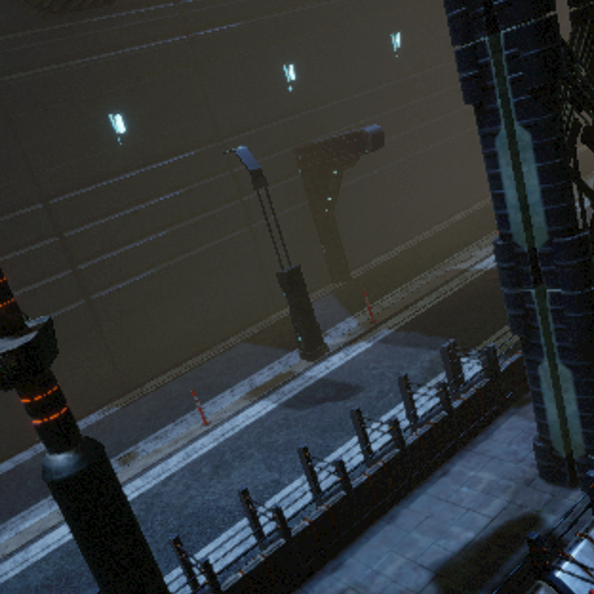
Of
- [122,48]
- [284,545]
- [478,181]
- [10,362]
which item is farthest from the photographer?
[478,181]

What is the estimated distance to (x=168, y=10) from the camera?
18.2m

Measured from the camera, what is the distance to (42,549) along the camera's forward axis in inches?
433

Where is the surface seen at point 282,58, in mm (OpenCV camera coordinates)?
(-558, -7934, 21070)

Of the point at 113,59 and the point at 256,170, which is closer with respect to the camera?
the point at 256,170

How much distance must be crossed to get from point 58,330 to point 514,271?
1266 cm

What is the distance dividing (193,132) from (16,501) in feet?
38.6

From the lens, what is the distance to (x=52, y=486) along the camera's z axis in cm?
486

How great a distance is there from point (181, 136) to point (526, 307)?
44.5ft

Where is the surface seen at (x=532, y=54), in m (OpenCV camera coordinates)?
(2.42, -2.50, 6.72)

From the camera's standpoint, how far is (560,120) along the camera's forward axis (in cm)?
697

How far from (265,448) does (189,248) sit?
849 centimetres

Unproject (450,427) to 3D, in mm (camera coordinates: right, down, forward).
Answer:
(2514, 2197, 10182)

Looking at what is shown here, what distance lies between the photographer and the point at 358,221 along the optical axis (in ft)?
77.1

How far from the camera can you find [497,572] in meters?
7.60

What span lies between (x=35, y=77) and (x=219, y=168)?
5876 millimetres

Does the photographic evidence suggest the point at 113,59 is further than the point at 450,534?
Yes

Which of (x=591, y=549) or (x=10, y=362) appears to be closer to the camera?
(x=10, y=362)

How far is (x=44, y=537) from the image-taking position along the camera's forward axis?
1141 centimetres

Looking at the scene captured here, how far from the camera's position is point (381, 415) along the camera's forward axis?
12.2 metres

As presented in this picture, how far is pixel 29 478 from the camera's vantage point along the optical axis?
14119 mm

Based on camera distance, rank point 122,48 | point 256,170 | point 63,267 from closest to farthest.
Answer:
point 256,170 → point 63,267 → point 122,48

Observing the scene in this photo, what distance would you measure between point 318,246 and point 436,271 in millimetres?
4450
